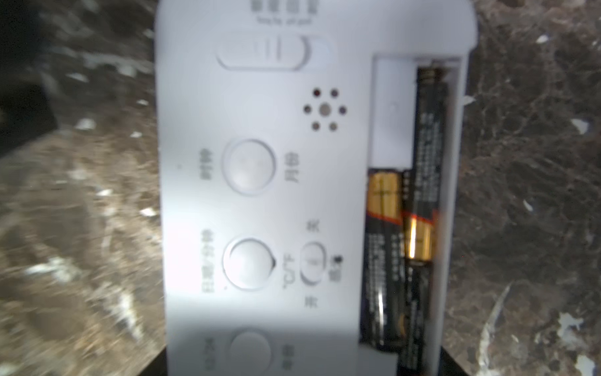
**Question:** Camera distance of pixel (478, 89)? (Unit: m)
**Answer:** 0.105

**Question:** How far is pixel (152, 143) from where the picture was taken? (Unit: m)
**Answer:** 0.119

**Question:** From where this photo was taken, how far away is pixel (150, 142)? (Unit: m)
**Answer:** 0.119

**Question:** Give the depth of pixel (506, 62) relative to the camera. (Unit: m)
**Answer:** 0.104

**Question:** What depth would a depth sensor at the camera report for pixel (460, 289)? (Unit: m)
**Answer:** 0.111

**Question:** Could you estimate how far pixel (516, 212) is from the camera? (Unit: m)
**Answer:** 0.107

**Question:** Is pixel (62, 251) nearer than 0.07m to the camera or not?
**Answer:** no

